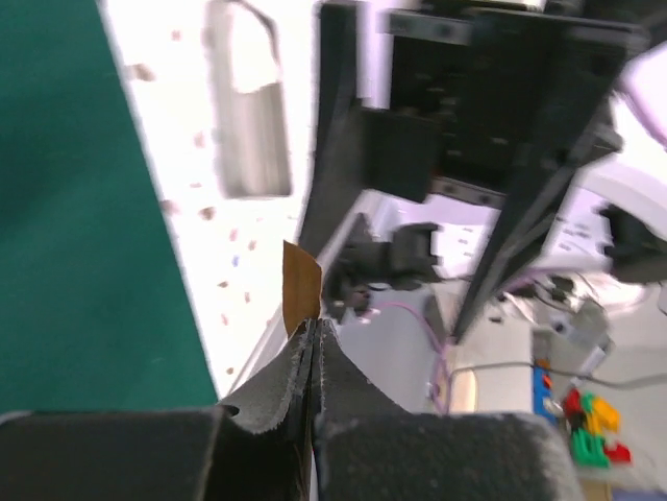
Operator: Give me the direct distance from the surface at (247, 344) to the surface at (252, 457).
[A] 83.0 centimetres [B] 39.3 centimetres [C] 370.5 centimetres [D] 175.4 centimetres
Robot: [B]
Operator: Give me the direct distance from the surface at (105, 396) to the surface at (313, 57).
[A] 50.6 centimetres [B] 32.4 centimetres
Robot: [A]
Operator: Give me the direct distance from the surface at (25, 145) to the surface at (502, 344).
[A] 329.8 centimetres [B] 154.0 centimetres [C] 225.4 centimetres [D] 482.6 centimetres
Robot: [C]
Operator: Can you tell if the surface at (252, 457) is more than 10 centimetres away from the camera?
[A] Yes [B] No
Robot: [B]
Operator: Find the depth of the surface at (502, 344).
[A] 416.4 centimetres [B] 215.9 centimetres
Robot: [B]
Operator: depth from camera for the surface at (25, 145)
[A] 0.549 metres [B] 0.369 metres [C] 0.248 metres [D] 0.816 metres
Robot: [C]
